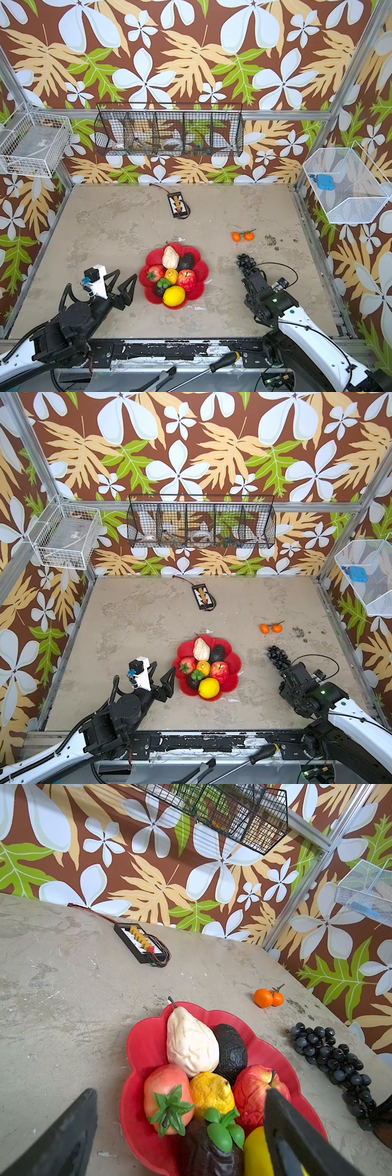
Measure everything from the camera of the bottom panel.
gripper to the glossy red flower-shaped plastic bowl at <145, 1045>: go left or go right? Answer: left
How much does the wrist need to advance for the fingertips to be even with the glossy red flower-shaped plastic bowl at <145, 1045>? (Unit: inches) Answer: roughly 6.0 in
